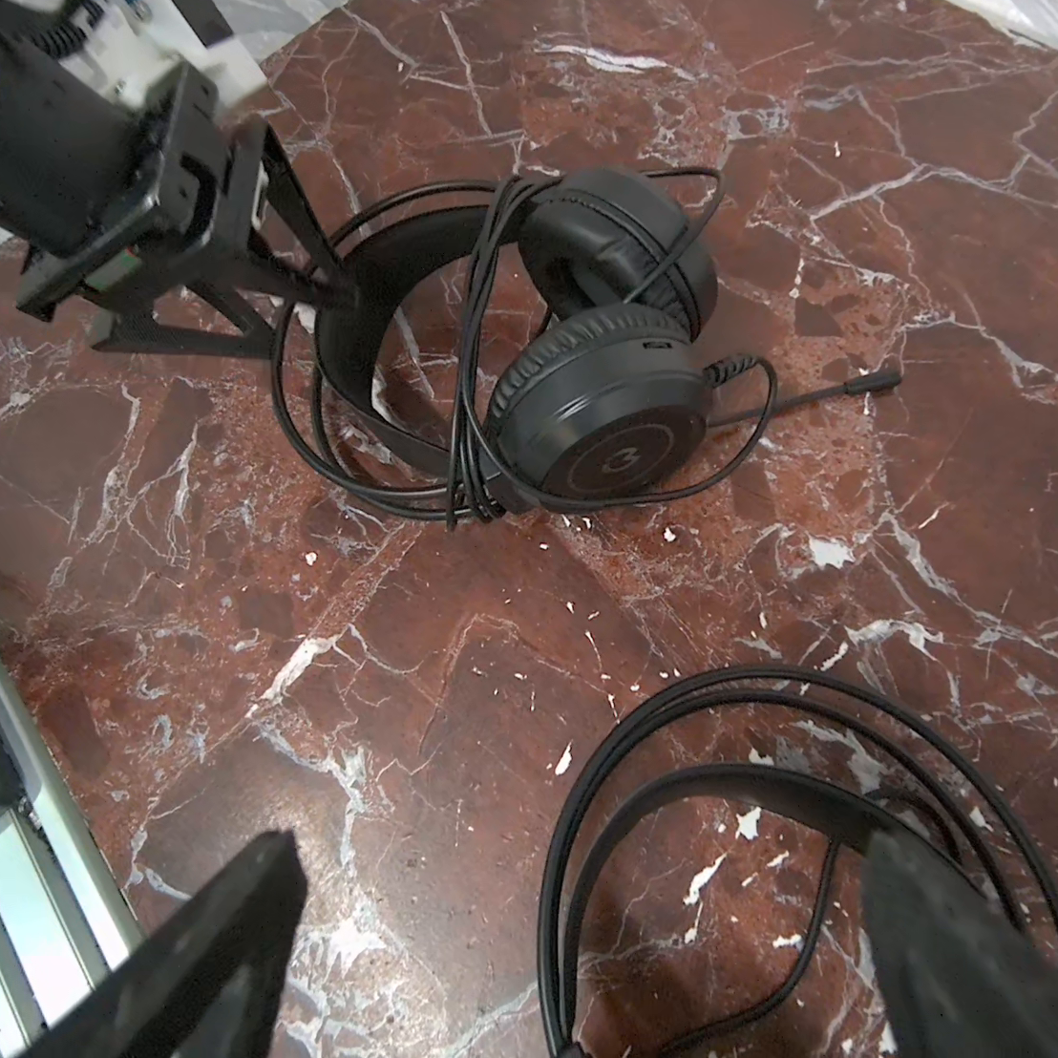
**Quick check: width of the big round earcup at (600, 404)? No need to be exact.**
~89 millimetres.

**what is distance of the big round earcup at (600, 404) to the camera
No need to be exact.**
~256 millimetres.

